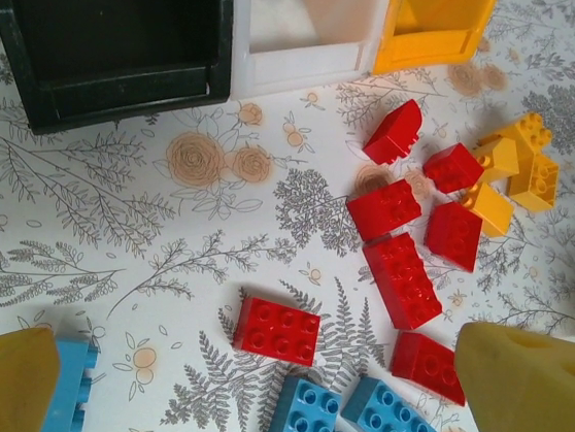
If you pull the blue brick at (63, 423) toward the centre of the photo, on which side of it are you, left or right? right
From the camera's view, does putting your hand on the left side of the light blue lego at (308, 407) and pushing move the light blue lego at (308, 407) toward the red lego at (423, 361)? yes
To guide a person at the camera from the light blue lego at (308, 407) to the red lego at (423, 361), do I say go right or left? right
